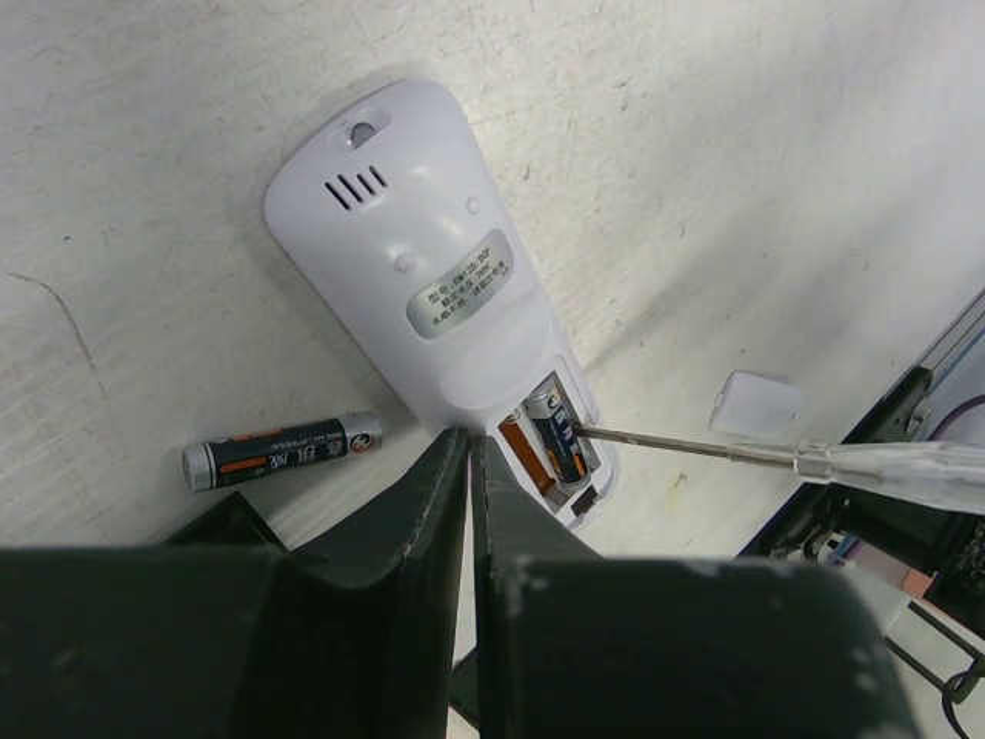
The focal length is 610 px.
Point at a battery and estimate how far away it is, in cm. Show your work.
Pixel: (220, 462)
Endpoints: (184, 470), (380, 430)
Apparent size = √((380 − 184)² + (470 − 430)²) = 200 px
True size ≈ 4.3 cm
Depth = focal length × true size ÷ apparent size = 610 × 4.3 ÷ 200 = 13.1 cm
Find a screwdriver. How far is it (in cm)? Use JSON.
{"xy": [928, 473], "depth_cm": 11.8}
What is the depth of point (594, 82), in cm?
15.3
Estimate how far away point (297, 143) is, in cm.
11.5
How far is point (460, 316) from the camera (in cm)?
12.8
